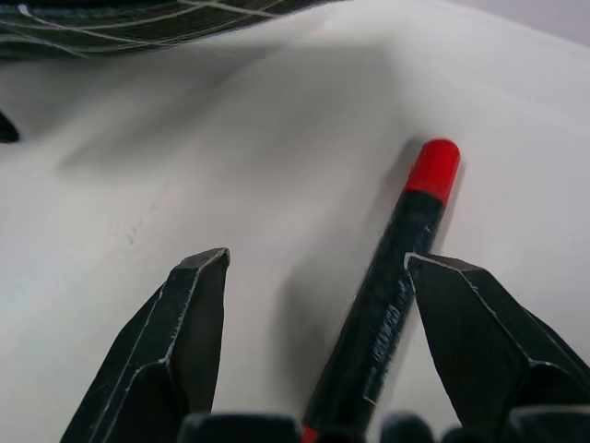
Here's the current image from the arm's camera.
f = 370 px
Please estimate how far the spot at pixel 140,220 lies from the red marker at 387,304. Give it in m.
0.108
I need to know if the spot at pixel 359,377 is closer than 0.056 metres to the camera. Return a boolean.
False
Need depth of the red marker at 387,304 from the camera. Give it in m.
0.124
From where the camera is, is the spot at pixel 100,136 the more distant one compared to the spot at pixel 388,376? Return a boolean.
True
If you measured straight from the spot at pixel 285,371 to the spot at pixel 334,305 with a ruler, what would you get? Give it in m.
0.030
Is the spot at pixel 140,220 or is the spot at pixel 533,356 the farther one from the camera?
spot at pixel 140,220
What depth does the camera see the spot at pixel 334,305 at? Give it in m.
0.138
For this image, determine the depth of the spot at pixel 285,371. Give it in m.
0.126
